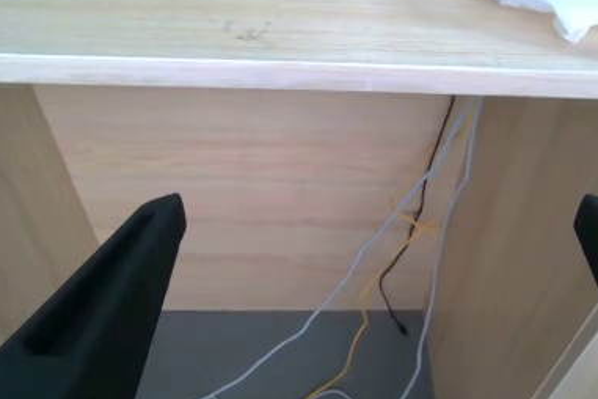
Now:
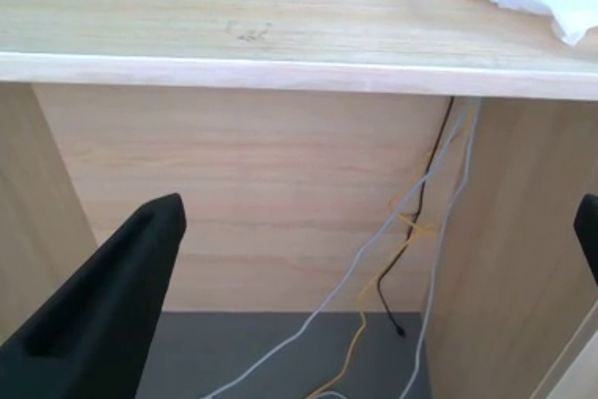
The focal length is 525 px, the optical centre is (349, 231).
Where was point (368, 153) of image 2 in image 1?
[369, 151]
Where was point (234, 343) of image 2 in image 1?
[236, 342]
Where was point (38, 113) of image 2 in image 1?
[38, 113]
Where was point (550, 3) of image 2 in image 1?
[552, 1]
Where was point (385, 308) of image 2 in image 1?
[387, 306]
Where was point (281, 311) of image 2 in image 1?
[283, 310]
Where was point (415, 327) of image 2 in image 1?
[417, 325]
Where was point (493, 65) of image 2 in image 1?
[495, 63]
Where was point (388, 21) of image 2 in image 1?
[388, 19]
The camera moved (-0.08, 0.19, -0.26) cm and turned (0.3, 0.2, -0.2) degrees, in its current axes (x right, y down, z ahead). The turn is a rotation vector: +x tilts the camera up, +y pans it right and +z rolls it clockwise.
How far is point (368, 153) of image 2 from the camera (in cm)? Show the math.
Same point in image 1: (369, 151)
Lens distortion: small
With the camera's turn undone = (369, 151) rotated by (-0.3, -0.2, 0.2) degrees = (367, 154)
Shift in x = 367 − 368 = -1 px, too small to triangulate
Depth by eye ≈ 100.8 cm
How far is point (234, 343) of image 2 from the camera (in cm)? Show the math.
Same point in image 1: (236, 342)
Lens distortion: small
With the camera's turn undone = (236, 342) rotated by (-0.3, -0.2, 0.2) degrees = (234, 345)
Shift in y = 345 − 343 = 2 px, too small to triangulate
Depth by eye ≈ 130.0 cm
